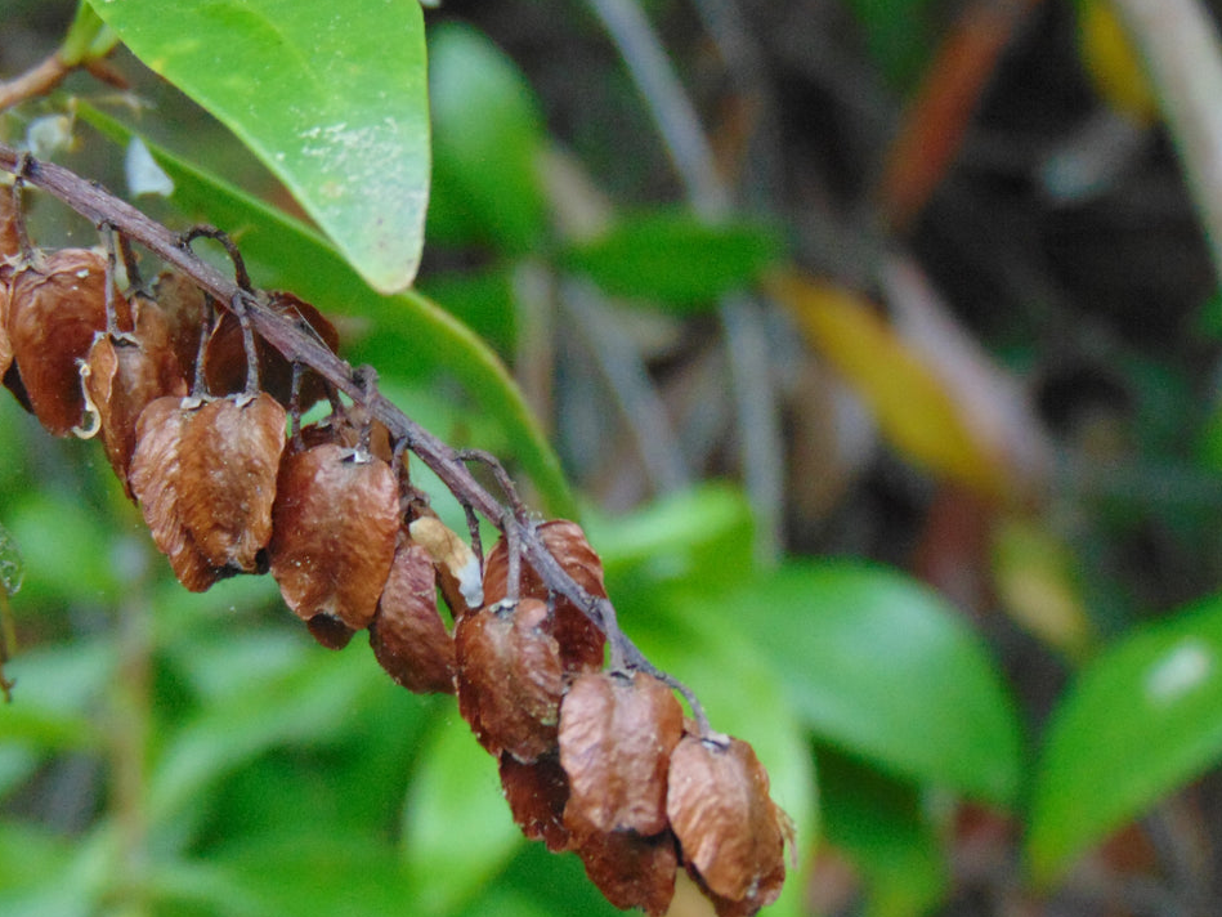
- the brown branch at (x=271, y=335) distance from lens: 5 inches
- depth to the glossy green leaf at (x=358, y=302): 6 inches
